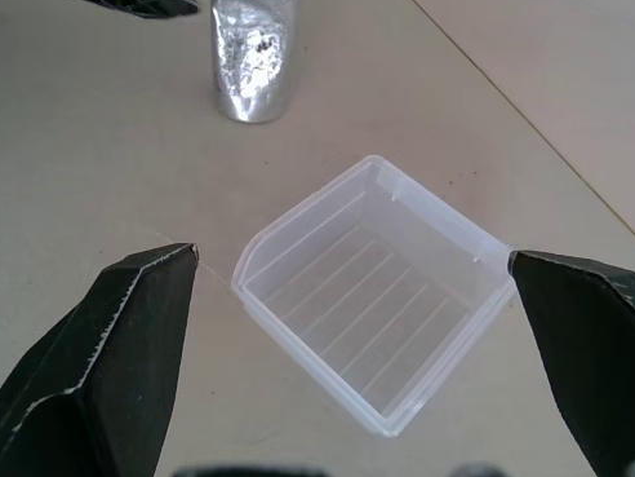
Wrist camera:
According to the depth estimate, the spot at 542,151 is 0.38 metres from the camera.
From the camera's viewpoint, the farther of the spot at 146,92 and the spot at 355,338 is the spot at 146,92.
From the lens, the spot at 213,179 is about 0.31 metres away.
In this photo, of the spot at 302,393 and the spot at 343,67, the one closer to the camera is the spot at 302,393.
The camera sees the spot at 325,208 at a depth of 0.26 metres.
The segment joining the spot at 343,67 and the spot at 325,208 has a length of 0.18 metres.
